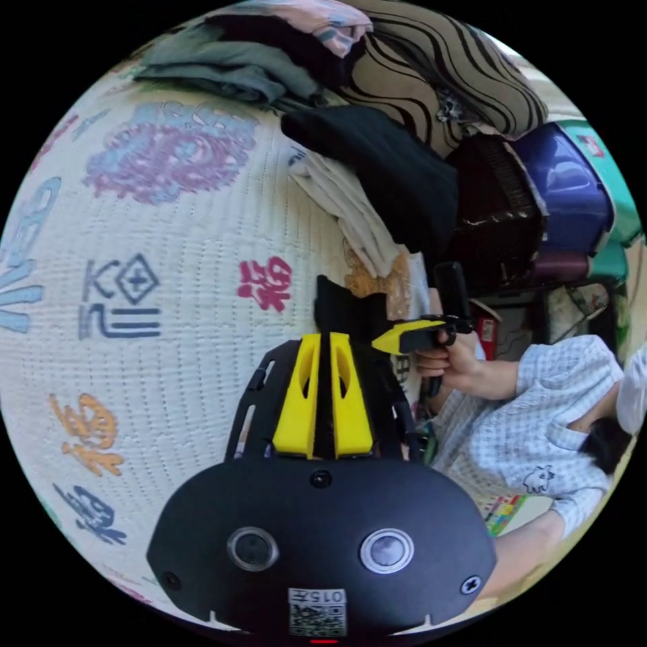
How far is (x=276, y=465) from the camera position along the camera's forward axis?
0.160 ft

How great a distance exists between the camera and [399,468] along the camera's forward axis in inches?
1.84

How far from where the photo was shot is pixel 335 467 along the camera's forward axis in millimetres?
49

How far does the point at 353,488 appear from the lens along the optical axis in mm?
43

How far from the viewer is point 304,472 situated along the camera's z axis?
0.153 ft

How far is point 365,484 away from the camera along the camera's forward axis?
4.3 centimetres

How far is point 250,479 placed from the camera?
0.143 feet

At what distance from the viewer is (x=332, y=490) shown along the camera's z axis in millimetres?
42
